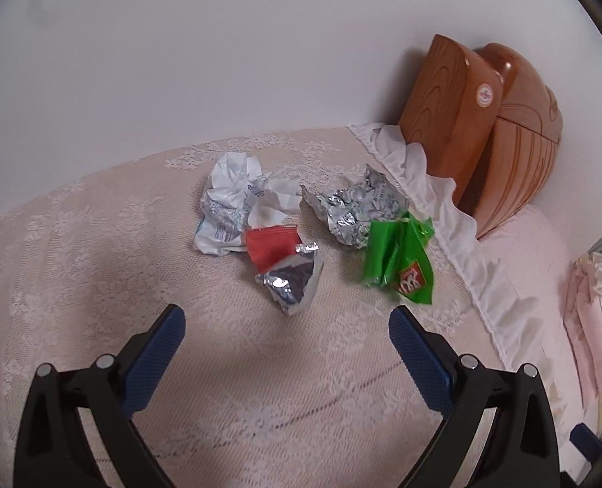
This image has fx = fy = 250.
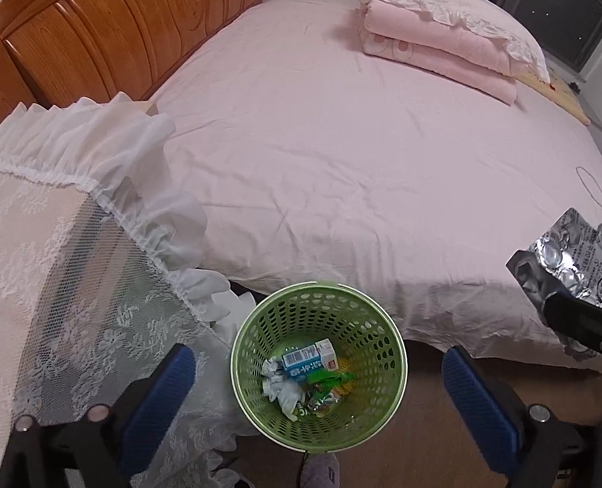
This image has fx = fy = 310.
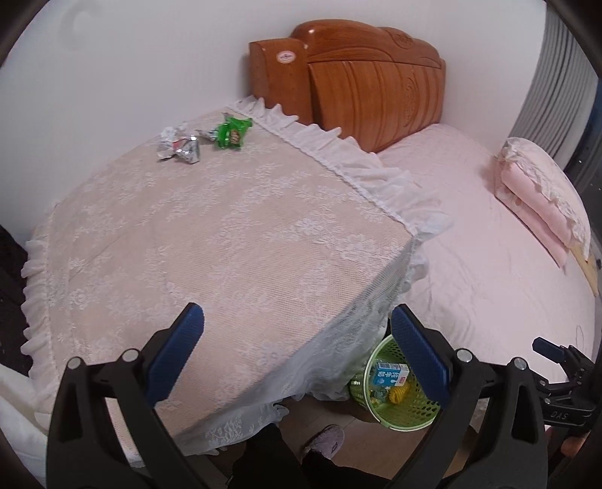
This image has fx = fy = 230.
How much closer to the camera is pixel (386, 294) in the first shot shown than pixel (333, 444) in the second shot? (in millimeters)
167 millimetres.
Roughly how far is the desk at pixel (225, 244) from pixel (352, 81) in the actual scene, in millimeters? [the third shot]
679 millimetres.
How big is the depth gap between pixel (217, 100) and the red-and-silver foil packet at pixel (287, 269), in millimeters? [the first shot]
65 millimetres.
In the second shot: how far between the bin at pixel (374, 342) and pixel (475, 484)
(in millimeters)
892 millimetres.
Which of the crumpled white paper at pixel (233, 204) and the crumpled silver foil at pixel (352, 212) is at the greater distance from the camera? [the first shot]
The crumpled silver foil.
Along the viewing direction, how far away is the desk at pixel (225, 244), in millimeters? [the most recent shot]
285 millimetres.
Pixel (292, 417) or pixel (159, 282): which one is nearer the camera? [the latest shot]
Pixel (159, 282).
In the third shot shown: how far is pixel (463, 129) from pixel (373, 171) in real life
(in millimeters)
1613 millimetres.
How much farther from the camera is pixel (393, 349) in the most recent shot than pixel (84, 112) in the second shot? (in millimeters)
409 millimetres.
